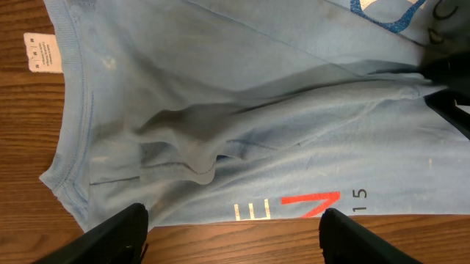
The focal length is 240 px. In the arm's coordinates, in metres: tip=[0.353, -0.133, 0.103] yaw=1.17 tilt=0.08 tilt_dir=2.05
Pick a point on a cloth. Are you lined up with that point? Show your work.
Cloth: pixel (242, 119)
Going straight down, the gripper lands at: (228, 128)
Gap right in the picture ≈ 0.011 m
Gap up in the picture ≈ 0.007 m
Picture right, in the arm's axes = (cos(yaw), sin(yaw)) = (cos(1.17), sin(1.17)) = (0.390, 0.921)
Picture up, in the arm's axes = (-sin(yaw), cos(yaw)) = (-0.921, 0.390)
Move = gap right * picture right + gap up * picture up = 0.011 * (0.390, 0.921) + 0.007 * (-0.921, 0.390) = (-0.002, 0.013) m
Goal = tip + move = (0.353, -0.133) + (-0.002, 0.013) = (0.351, -0.120) m
Length of the move = sqrt((-0.002)^2 + 0.013^2) = 0.013 m
Lined up (within 0.02 m)? 0.013 < 0.02, so yes
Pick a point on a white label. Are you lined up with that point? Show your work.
White label: pixel (42, 52)
Going straight down, the gripper lands at: (228, 128)
Gap right in the picture ≈ -0.133 m
Gap up in the picture ≈ 0.055 m
Picture right, in the arm's axes = (cos(yaw), sin(yaw)) = (cos(1.17), sin(1.17)) = (0.390, 0.921)
Picture up, in the arm's axes = (-sin(yaw), cos(yaw)) = (-0.921, 0.390)
Move = gap right * picture right + gap up * picture up = -0.133 * (0.390, 0.921) + 0.055 * (-0.921, 0.390) = (-0.103, -0.101) m
Goal = tip + move = (0.353, -0.133) + (-0.103, -0.101) = (0.250, -0.234) m
Length of the move = sqrt((-0.103)^2 + (-0.101)^2) = 0.144 m
Lined up (within 0.02 m)? 0.144 >= 0.02, so no
